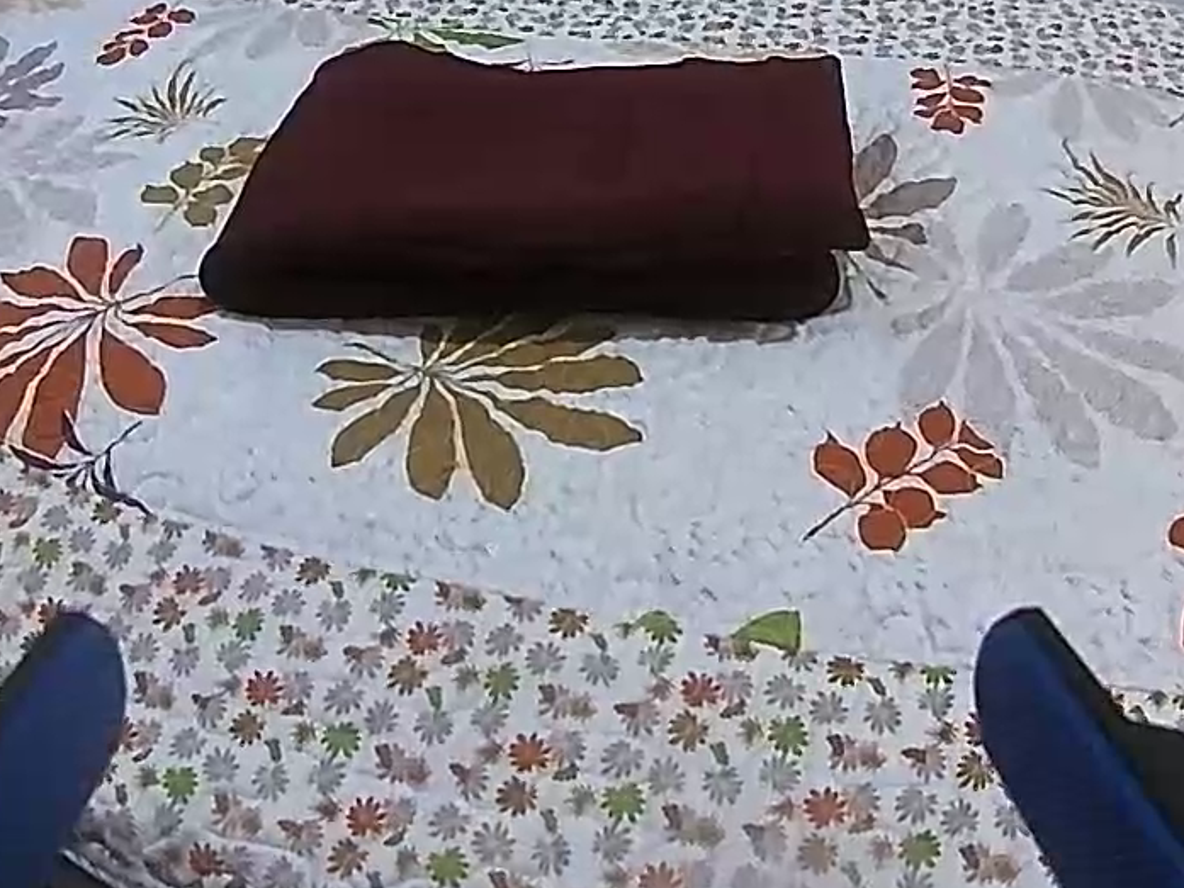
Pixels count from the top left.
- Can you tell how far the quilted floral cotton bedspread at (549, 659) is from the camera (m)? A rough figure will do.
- about 0.36 meters
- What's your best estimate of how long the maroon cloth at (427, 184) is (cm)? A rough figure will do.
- about 32 centimeters
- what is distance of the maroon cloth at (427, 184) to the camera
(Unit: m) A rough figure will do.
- about 0.53 meters
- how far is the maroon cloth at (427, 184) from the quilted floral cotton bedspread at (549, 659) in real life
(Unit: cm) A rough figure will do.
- about 26 centimeters
